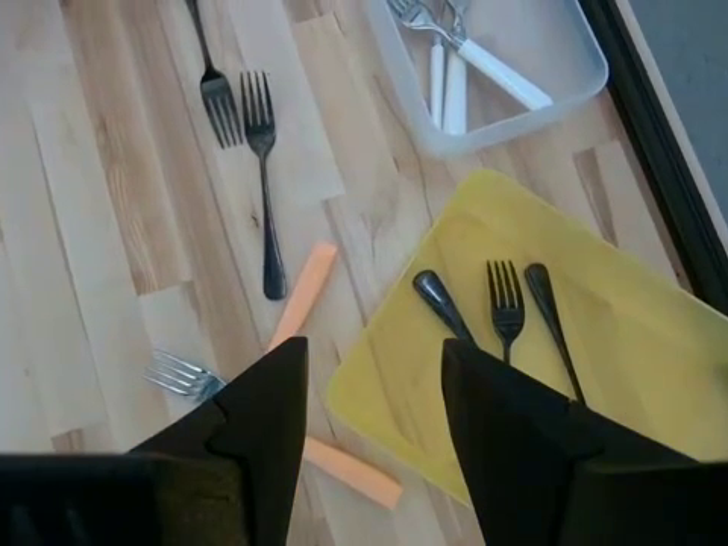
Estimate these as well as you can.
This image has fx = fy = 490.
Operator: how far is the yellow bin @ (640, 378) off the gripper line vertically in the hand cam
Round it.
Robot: Down 14 cm.
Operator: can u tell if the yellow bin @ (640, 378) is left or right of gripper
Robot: Right.
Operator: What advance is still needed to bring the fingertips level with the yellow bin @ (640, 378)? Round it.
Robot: ~21 cm.
